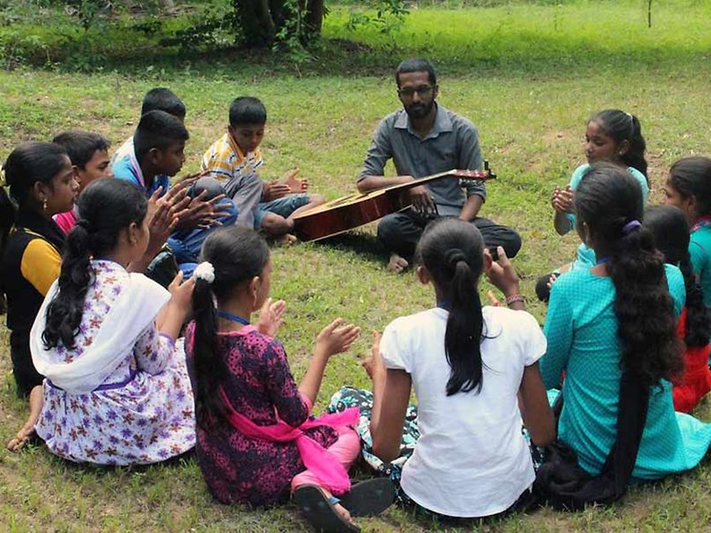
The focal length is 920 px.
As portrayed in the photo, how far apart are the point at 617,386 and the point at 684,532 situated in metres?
0.60

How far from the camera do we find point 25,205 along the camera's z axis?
13.9 feet

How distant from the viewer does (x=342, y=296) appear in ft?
19.4

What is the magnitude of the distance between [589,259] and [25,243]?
8.81ft

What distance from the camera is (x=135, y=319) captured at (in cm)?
365

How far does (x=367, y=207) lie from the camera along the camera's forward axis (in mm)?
6492

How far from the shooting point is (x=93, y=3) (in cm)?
1347

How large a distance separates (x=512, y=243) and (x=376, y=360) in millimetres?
3200

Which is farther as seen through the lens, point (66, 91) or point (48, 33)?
point (48, 33)

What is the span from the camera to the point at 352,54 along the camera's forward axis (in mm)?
15283

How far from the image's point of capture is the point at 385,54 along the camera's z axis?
15386mm

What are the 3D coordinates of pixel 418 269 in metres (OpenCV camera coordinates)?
(0.23, 0.01, 3.39)

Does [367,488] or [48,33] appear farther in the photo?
[48,33]

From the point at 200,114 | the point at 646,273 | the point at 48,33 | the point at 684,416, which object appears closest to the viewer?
the point at 646,273

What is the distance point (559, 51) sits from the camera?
15.3m

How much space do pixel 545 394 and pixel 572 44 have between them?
13624 millimetres

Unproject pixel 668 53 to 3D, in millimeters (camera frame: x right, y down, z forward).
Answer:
(5033, -3419, 14672)

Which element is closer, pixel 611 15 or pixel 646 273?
pixel 646 273

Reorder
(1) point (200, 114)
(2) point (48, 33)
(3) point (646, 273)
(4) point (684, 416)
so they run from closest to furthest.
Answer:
(3) point (646, 273) → (4) point (684, 416) → (1) point (200, 114) → (2) point (48, 33)

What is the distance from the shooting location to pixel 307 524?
3481mm

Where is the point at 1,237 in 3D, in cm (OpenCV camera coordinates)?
(-162, -13, 421)

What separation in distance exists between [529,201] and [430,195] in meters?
1.99

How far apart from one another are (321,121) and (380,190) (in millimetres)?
4272
